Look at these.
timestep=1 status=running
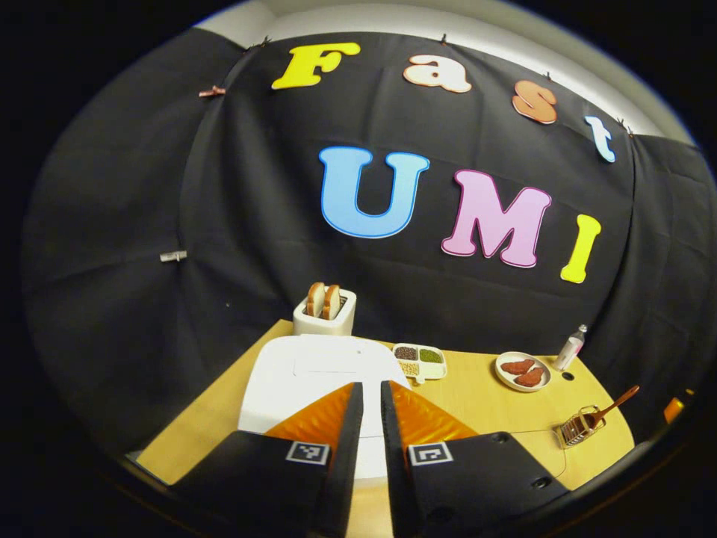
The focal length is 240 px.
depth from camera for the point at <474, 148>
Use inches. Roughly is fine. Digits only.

23

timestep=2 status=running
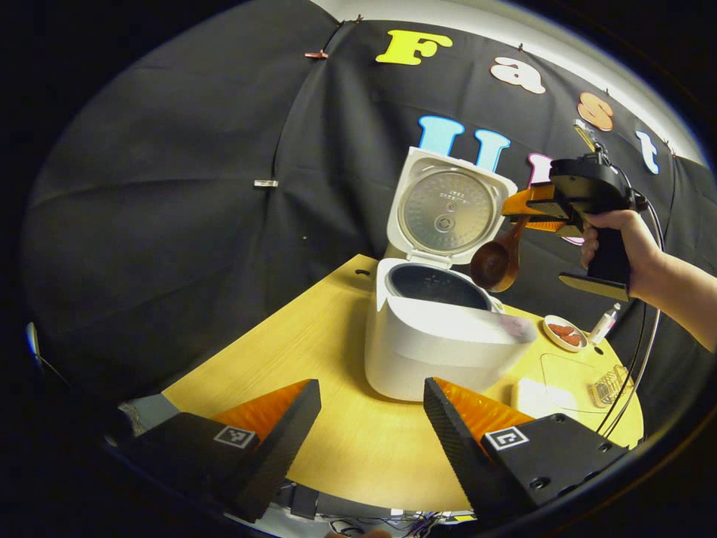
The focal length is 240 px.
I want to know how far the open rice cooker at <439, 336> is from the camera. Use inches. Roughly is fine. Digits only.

9

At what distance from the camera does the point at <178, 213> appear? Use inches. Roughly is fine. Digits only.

21

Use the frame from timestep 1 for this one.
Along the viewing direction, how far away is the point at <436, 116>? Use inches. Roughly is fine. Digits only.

22

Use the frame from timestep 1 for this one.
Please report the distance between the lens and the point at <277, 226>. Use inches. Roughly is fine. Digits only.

28

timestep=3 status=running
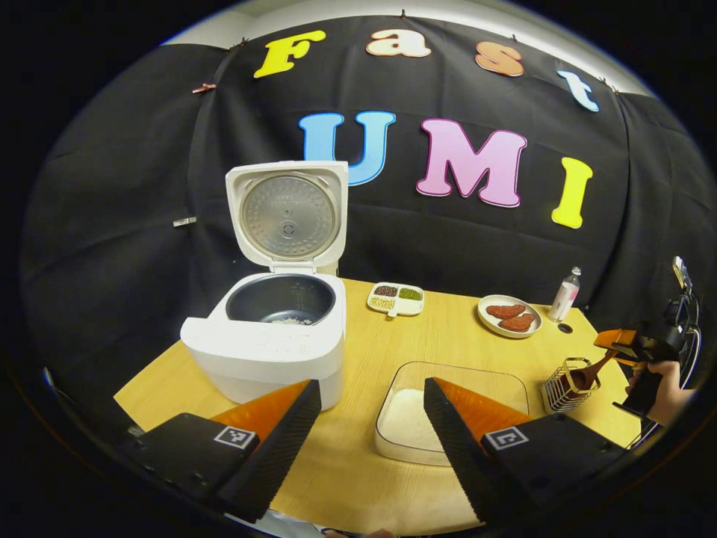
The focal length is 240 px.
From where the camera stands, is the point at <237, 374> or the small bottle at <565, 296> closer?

point at <237, 374>

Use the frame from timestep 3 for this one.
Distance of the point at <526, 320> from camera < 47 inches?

Yep

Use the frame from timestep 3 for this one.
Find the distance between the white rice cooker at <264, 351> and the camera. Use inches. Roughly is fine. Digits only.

9

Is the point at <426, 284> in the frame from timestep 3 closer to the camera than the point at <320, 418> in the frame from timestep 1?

Nope

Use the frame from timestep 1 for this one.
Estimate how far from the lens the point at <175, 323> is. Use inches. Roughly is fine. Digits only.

27

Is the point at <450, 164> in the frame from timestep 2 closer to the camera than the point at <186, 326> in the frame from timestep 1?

Yep

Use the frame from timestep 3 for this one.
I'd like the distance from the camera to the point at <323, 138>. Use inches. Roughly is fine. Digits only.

27

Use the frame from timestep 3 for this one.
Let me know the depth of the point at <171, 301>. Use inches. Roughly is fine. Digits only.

30

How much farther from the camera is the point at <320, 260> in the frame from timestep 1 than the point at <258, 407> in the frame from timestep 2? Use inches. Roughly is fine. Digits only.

25

